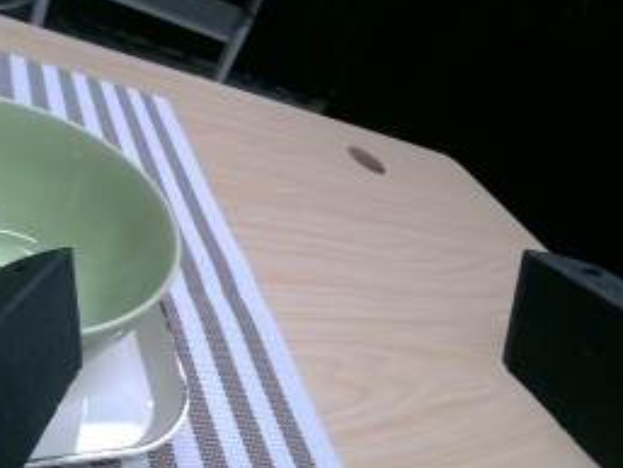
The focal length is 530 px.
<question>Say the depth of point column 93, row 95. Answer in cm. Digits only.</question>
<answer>38.1</answer>
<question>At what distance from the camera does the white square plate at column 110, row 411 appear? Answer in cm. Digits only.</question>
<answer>19.9</answer>
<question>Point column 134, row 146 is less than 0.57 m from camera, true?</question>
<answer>yes</answer>
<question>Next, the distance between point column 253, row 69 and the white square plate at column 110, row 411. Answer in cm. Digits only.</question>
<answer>247.0</answer>
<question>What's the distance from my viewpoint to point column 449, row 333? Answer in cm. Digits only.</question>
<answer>40.2</answer>
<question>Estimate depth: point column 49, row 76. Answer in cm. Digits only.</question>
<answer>36.8</answer>
